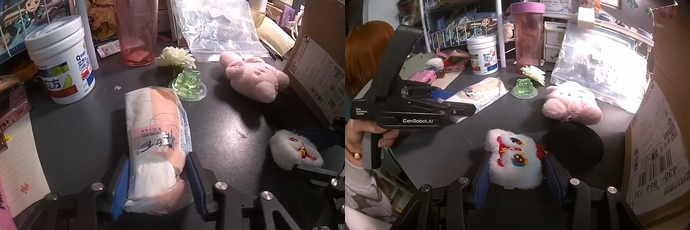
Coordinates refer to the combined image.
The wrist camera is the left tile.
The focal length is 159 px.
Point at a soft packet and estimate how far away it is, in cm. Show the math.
Pixel: (157, 126)
Endpoints: (128, 150), (192, 151)
Size in pixels = √((192 - 128)² + (151 - 150)²) = 64 px
Physical size ≈ 4.9 cm
Depth = focal length · physical size / size in pixels = 159 · 4.9 / 64 = 12.2 cm
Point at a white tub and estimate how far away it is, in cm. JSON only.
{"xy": [64, 64], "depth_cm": 13.9}
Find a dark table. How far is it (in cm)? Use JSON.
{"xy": [77, 137], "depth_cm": 14.6}
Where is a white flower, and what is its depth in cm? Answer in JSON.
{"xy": [175, 60], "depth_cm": 18.2}
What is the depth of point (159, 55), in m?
0.25
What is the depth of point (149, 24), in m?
0.19
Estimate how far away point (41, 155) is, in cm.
12.8
